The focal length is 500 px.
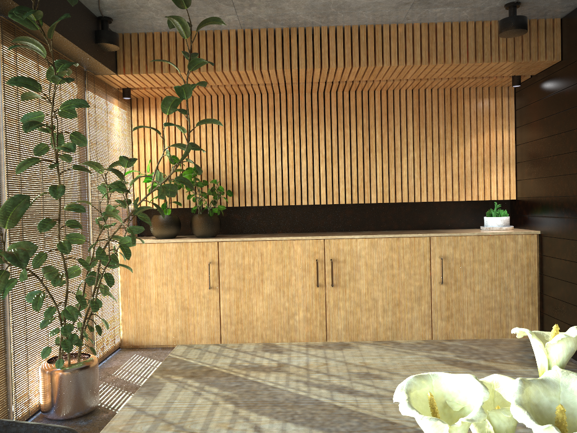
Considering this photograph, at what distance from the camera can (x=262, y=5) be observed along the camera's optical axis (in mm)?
4642

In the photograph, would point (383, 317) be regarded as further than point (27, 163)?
Yes

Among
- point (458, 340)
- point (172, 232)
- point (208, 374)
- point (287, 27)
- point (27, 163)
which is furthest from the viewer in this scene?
point (172, 232)

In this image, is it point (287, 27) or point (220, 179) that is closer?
point (287, 27)

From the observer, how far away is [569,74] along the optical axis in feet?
16.5

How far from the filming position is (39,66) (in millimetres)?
4172

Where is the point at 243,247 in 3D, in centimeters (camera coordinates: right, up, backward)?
(-52, -36, -582)

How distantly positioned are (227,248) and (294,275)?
2.76 ft

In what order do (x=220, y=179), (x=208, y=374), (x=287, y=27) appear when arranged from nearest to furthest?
(x=208, y=374) → (x=287, y=27) → (x=220, y=179)

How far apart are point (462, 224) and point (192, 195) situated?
3489 mm

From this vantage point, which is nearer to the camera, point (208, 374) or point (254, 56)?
point (208, 374)

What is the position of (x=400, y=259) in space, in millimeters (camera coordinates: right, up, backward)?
(1292, -498, -5774)

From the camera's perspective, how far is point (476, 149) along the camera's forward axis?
6.32 meters

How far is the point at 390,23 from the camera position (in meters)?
5.19

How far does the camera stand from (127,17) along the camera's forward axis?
191 inches

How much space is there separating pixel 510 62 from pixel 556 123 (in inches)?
32.0

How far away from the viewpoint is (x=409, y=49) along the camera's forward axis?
5.19 meters

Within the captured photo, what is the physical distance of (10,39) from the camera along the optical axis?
3774mm

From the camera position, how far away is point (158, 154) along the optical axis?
6.42 meters

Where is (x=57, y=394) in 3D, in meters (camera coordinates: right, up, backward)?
(-1.78, -1.38, -3.85)

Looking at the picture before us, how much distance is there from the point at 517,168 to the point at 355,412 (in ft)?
17.9

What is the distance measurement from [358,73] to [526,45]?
1732 mm

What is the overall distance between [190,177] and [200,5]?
214 cm
